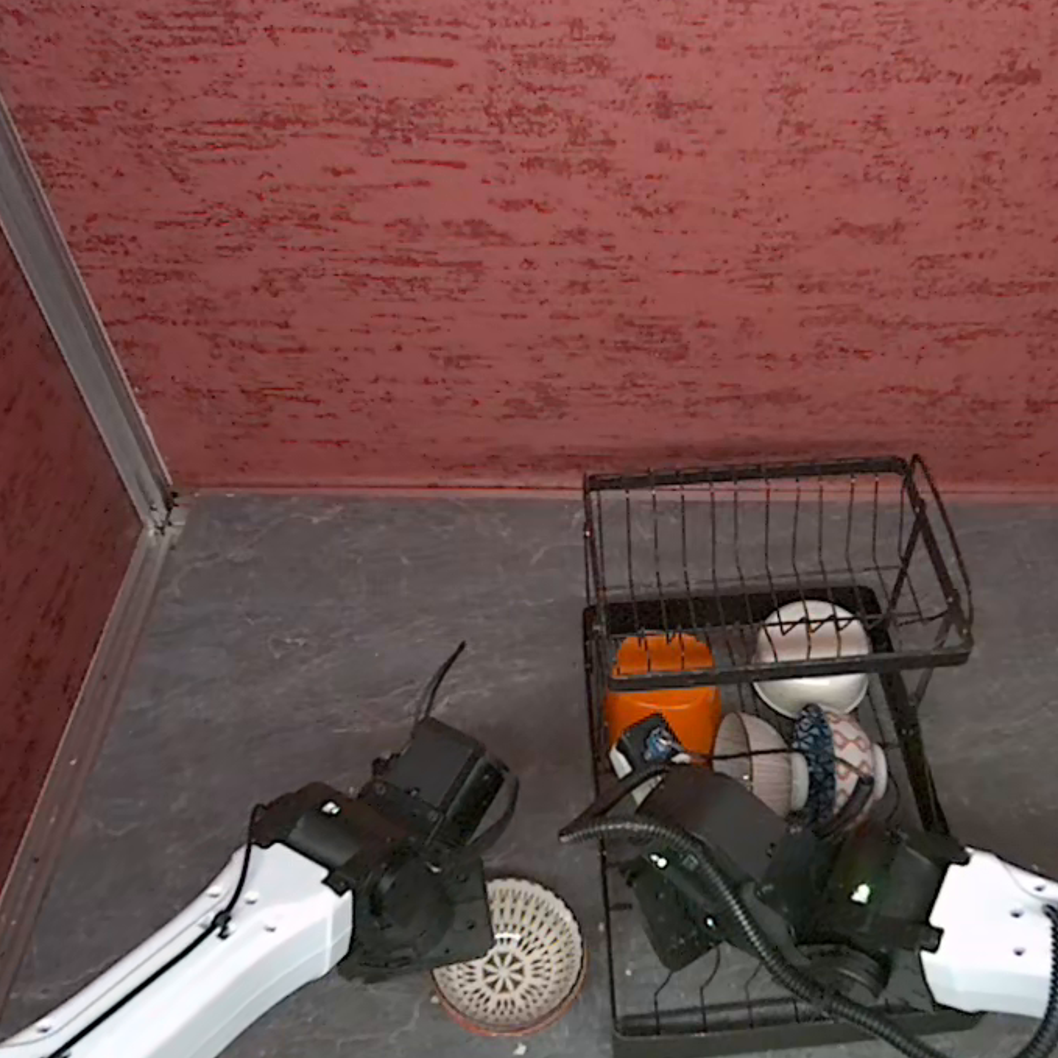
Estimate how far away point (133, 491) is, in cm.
123.7
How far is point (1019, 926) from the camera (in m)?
0.51
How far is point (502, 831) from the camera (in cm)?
71.7
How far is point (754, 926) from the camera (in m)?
0.57
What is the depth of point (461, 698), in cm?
107.1
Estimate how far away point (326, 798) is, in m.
0.61
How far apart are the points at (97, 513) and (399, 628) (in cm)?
34.5
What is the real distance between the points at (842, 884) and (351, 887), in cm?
24.4
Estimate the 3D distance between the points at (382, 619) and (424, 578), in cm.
7.0
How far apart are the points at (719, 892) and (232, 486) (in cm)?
89.7
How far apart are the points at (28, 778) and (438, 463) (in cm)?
50.7
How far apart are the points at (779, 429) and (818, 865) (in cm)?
68.4
